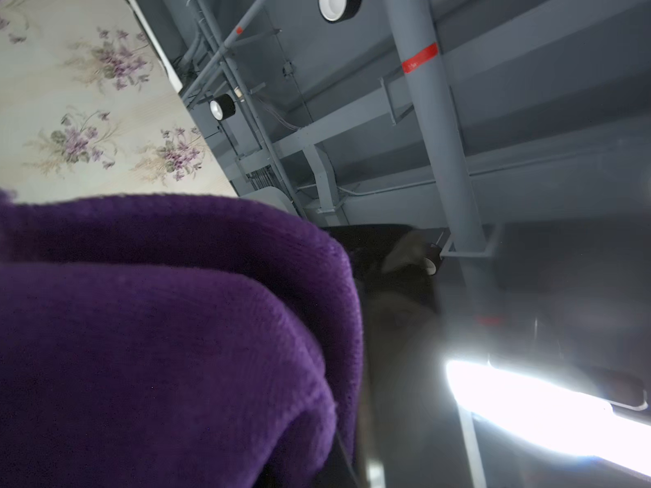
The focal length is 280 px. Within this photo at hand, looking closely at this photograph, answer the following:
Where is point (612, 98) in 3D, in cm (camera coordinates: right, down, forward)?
(160.6, -77.0, 172.8)

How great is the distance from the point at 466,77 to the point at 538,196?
792 millimetres

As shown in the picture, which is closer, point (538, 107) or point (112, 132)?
point (112, 132)

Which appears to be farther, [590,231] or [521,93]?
[521,93]

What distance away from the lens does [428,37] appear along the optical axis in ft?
4.60

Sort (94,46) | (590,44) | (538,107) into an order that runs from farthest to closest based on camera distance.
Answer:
(538,107) → (590,44) → (94,46)

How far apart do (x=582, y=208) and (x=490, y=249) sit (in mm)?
482

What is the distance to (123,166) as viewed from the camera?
0.57m

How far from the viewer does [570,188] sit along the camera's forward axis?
1675 mm

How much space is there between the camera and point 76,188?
51.2cm

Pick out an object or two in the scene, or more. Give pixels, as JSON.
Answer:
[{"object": "purple cloth", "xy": [122, 339]}]

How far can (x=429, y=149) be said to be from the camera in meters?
1.67

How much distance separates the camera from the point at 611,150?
1.50m

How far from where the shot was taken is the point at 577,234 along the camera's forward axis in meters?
1.79

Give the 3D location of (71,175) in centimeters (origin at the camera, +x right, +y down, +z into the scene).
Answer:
(-51.7, -13.0, 50.6)

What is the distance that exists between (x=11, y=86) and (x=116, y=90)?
0.561 feet

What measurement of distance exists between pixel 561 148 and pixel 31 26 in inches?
90.07

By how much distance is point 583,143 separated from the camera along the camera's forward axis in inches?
65.16
